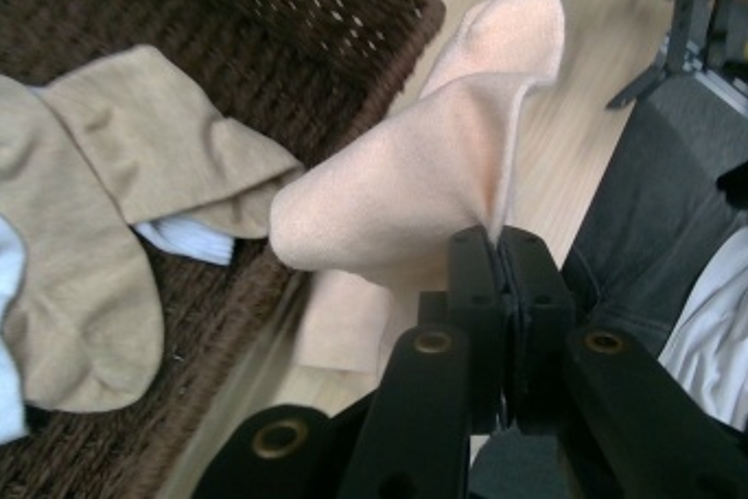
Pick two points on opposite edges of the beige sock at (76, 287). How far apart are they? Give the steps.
Actual size ≈ 14.3 cm
Edges: (52, 112), (94, 411)
Apparent size = √((94 − 52)² + (411 − 112)²) = 302 px
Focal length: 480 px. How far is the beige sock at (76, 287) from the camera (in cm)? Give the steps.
Distance = focal length × actual size / apparent size = 480 × 14.3 / 302 = 22.7 cm
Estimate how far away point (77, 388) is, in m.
0.225
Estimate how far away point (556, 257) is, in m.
0.334
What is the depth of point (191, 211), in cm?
24.1
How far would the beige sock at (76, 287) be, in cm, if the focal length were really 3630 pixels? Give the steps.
Distance = focal length × actual size / apparent size = 3630 × 14.3 / 302 = 171.9 cm
